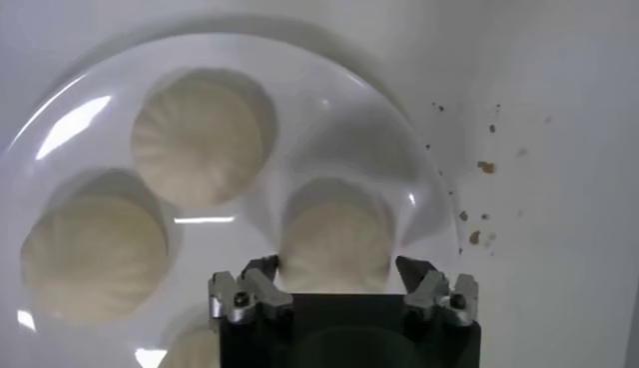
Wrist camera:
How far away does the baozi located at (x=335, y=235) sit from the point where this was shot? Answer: around 23.2 cm
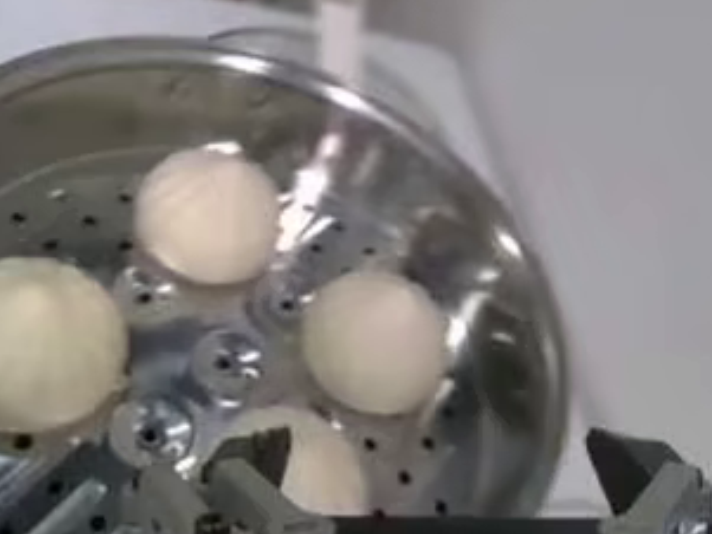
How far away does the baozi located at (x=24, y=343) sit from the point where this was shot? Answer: around 31.1 cm
